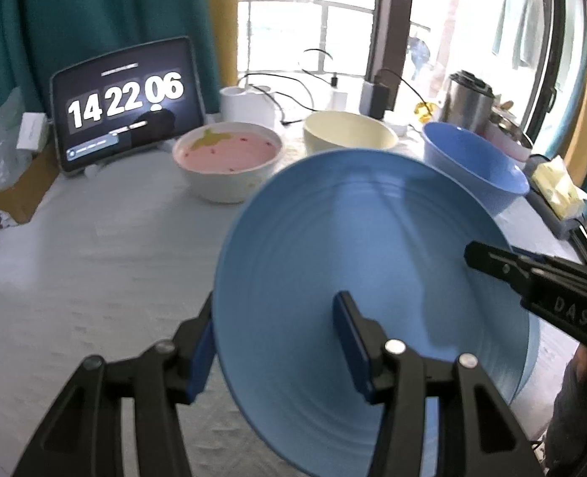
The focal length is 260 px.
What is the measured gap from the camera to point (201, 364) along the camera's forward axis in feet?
0.24

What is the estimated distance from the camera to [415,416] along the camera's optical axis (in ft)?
0.16

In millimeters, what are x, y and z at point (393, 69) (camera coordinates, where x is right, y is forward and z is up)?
(243, 483, 397)

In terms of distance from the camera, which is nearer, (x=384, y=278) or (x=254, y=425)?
(x=254, y=425)

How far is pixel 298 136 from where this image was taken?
1.300 feet

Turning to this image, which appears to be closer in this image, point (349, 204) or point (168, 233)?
point (349, 204)

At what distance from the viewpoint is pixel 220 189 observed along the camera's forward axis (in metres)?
0.23

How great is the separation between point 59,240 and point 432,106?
0.64 metres

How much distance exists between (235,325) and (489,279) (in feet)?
0.54

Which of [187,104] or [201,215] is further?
[187,104]

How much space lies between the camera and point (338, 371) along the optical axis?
0.11m

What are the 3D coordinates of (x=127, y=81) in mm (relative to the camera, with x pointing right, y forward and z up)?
(-249, 278, 240)

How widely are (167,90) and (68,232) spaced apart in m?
0.25

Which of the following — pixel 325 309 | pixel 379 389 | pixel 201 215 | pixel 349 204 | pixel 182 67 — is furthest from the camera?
pixel 182 67

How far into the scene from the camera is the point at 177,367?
6.9 cm

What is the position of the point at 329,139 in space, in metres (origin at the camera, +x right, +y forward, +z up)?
(0.051, 0.336, 0.136)

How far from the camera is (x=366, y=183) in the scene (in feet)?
0.54

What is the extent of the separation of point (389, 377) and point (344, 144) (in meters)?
0.33

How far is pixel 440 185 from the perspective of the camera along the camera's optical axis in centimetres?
16.2

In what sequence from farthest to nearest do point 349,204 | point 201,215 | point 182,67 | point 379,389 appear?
point 182,67 → point 201,215 → point 349,204 → point 379,389

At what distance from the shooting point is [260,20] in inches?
52.34

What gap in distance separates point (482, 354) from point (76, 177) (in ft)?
1.68

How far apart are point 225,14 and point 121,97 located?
210 millimetres
